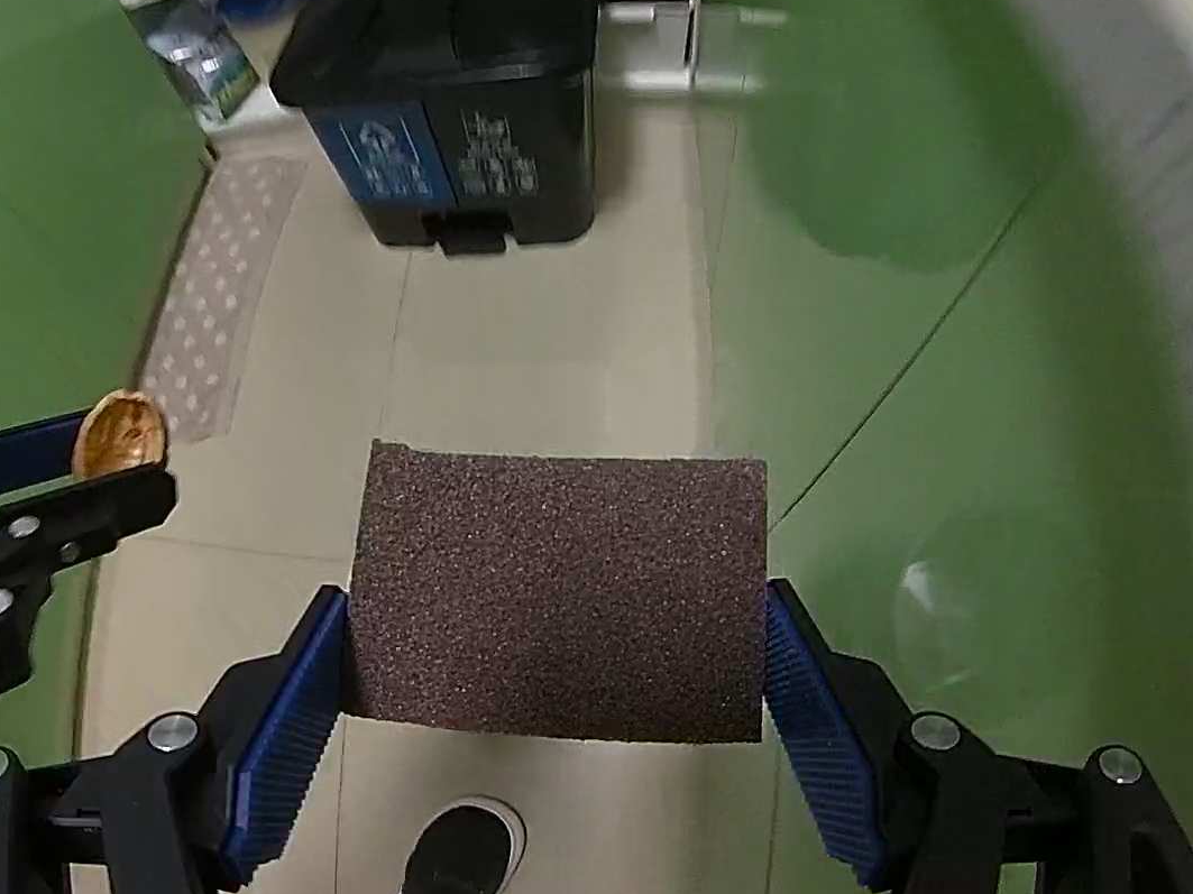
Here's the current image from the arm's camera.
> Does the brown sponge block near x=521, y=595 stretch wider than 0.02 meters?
Yep.
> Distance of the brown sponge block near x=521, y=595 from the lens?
About 0.112 meters.
